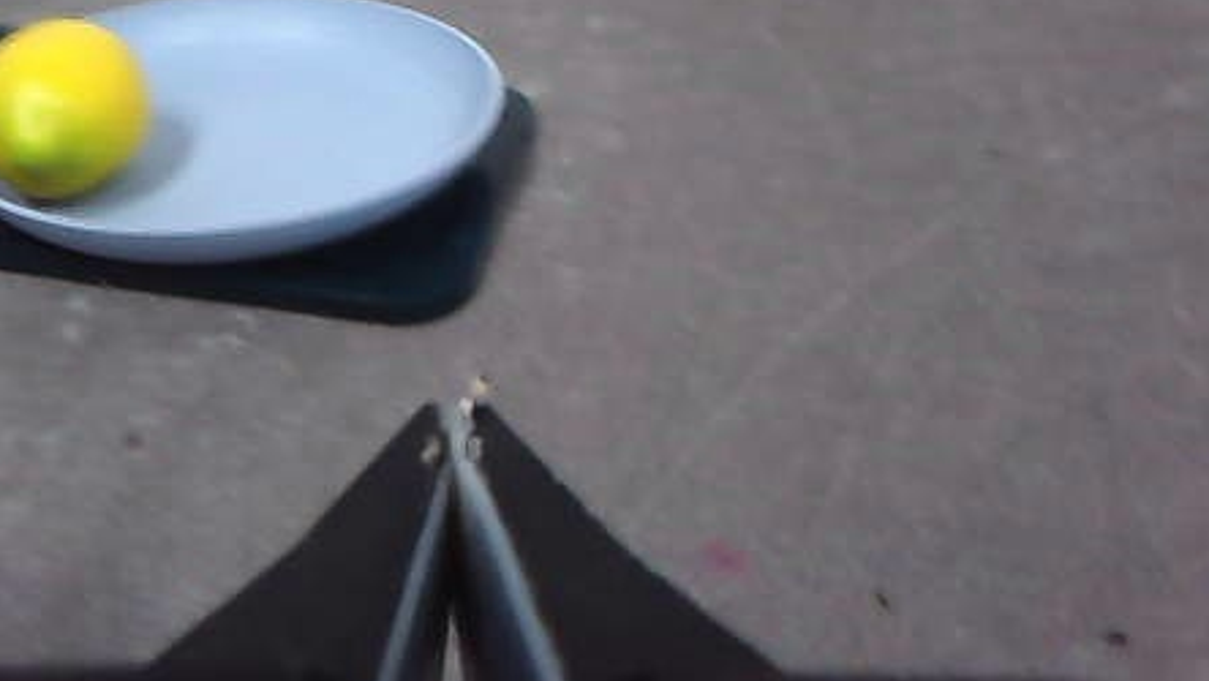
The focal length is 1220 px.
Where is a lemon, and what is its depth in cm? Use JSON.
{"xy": [61, 104], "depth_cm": 39.4}
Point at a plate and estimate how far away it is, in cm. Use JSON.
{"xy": [311, 134], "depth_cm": 46.3}
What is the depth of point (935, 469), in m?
0.336
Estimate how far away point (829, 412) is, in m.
0.355
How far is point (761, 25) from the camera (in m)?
0.600
